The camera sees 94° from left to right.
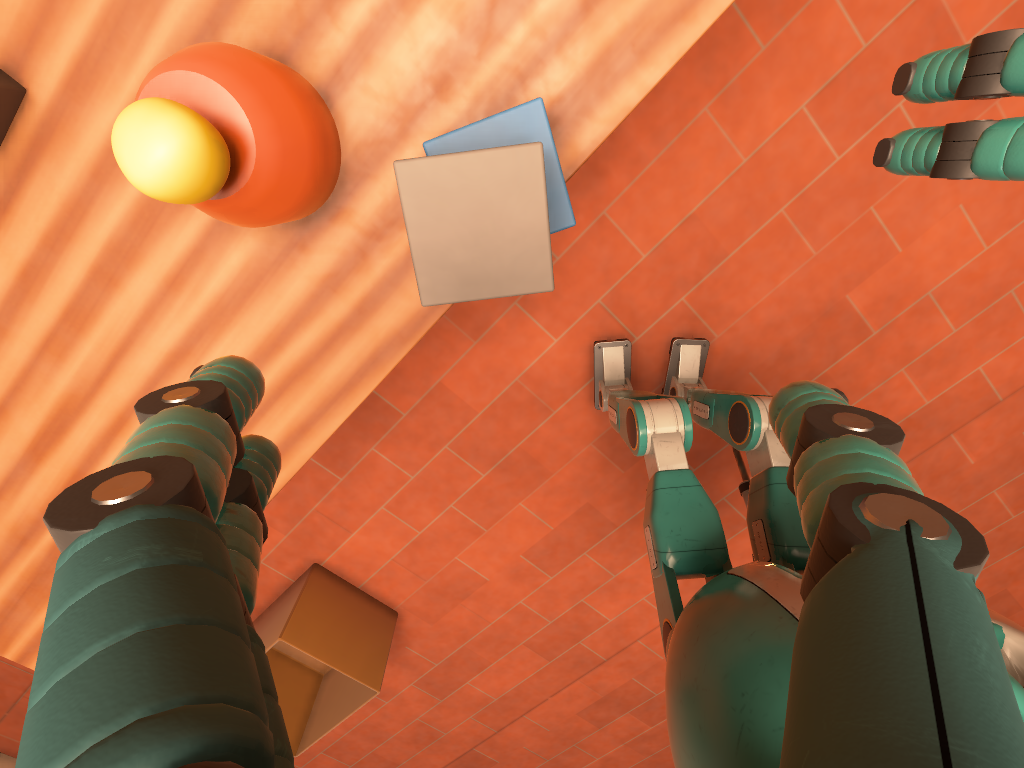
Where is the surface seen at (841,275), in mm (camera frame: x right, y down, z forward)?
(829, -273, 1209)

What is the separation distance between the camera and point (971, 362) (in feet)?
4.314

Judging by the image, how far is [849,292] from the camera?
4.028ft

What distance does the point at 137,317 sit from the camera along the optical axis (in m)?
0.408

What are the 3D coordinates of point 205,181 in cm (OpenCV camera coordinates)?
(-16.1, -10.6, 25.2)

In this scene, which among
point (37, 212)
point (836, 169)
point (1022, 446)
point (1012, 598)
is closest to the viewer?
point (37, 212)

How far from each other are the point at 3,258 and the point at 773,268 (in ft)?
4.429

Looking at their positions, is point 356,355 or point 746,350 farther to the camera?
point 746,350

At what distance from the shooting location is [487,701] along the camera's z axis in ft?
6.205

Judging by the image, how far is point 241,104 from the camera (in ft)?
0.882

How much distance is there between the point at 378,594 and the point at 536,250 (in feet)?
5.417

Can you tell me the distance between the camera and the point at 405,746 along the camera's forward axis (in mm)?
2006

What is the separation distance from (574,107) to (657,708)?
2.245 m

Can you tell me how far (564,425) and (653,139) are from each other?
2.460 feet

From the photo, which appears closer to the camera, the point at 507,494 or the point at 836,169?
the point at 836,169

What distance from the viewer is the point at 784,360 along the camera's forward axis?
1.303 meters

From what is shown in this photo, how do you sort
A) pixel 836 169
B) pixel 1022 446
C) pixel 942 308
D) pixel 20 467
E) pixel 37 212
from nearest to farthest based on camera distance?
pixel 37 212 < pixel 20 467 < pixel 836 169 < pixel 942 308 < pixel 1022 446

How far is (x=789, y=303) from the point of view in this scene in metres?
1.237

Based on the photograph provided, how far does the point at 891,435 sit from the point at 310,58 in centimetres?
39.8

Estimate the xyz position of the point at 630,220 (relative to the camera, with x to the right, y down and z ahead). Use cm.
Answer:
(28.3, -39.0, 114.6)

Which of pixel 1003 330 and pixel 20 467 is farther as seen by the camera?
pixel 1003 330

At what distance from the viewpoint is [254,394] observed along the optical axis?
115mm

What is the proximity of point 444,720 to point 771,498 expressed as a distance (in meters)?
1.781
